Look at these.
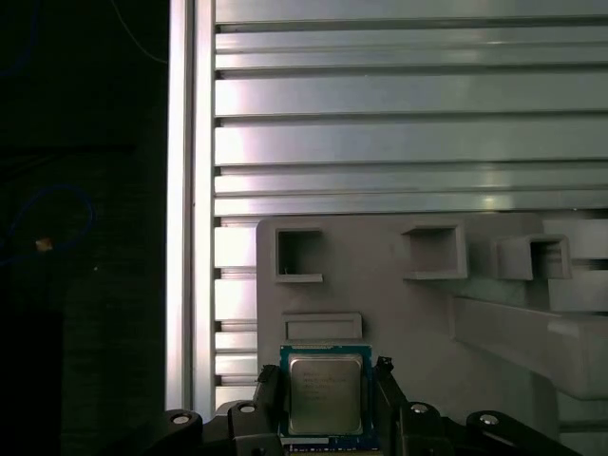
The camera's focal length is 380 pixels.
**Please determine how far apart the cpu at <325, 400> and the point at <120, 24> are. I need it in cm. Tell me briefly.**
Close to 145.3 centimeters.

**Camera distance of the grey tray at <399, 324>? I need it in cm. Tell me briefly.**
Depth: 27.7 centimeters.

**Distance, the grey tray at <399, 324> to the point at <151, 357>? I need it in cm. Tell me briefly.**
approx 103.8 centimeters

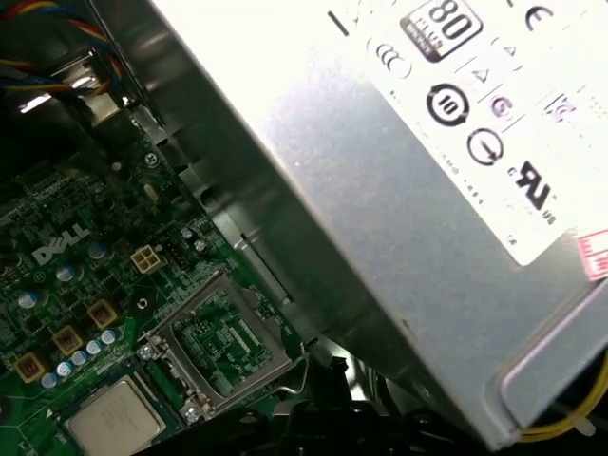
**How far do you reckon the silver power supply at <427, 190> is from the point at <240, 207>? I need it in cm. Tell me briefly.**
~8.4 centimeters

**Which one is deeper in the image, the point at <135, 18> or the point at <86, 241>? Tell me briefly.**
the point at <86, 241>

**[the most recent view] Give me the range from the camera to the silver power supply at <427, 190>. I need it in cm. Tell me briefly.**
Estimated at 5.3 centimeters.

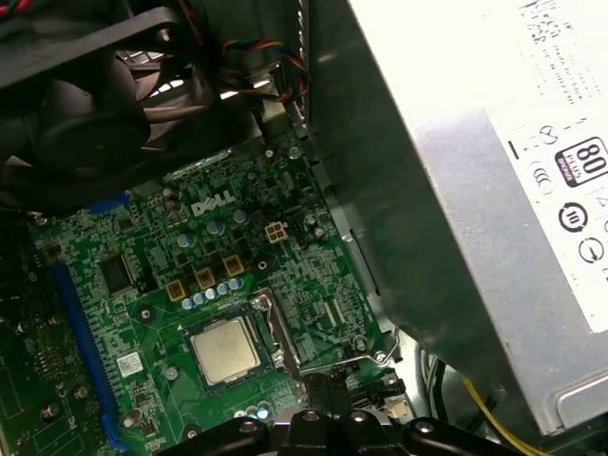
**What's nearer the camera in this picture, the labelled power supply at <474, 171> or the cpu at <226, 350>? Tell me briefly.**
It's the labelled power supply.

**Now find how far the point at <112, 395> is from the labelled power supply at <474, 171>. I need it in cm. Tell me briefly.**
Close to 22.7 centimeters.

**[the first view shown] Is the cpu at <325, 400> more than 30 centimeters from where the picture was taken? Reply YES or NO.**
NO

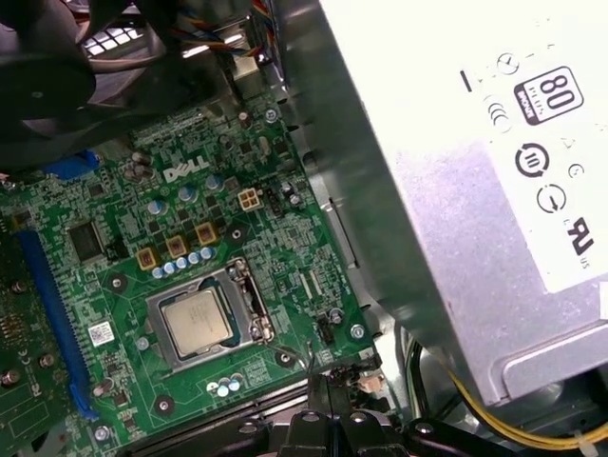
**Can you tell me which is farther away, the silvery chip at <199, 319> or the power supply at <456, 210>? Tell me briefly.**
The silvery chip, I'd say.

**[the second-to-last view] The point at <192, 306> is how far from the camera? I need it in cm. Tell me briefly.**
Approximately 21.6 centimeters.

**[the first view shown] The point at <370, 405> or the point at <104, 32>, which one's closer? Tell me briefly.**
Closer: the point at <370, 405>

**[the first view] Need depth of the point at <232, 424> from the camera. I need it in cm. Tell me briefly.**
I'd estimate 10.4 centimeters.

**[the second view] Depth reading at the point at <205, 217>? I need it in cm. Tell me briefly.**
Somewhere near 18.9 centimeters.

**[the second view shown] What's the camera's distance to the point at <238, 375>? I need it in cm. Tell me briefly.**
I'd say 18.0 centimeters.

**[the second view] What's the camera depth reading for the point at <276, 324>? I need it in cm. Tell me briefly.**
The depth is 18.6 centimeters.

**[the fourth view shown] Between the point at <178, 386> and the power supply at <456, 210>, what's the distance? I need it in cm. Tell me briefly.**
Straight line: 19.7 centimeters.

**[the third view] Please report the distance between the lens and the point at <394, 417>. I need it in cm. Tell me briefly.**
Close to 20.2 centimeters.

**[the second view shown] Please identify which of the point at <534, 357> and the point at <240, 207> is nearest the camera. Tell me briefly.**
Pretty sure it's the point at <534, 357>.

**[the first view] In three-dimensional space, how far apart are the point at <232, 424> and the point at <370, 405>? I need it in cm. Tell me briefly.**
It comes to 6.8 centimeters.

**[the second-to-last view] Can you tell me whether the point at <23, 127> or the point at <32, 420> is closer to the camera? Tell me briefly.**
The point at <23, 127> is in front.

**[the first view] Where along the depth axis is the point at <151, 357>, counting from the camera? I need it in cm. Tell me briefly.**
It's roughly 112.0 centimeters from the lens.

